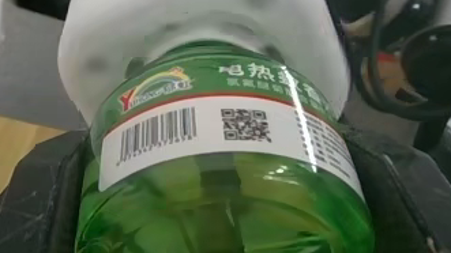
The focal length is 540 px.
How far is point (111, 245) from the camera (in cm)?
6.9
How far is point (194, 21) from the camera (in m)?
0.098
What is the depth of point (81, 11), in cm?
10.2
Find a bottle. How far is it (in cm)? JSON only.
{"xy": [225, 229], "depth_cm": 6.7}
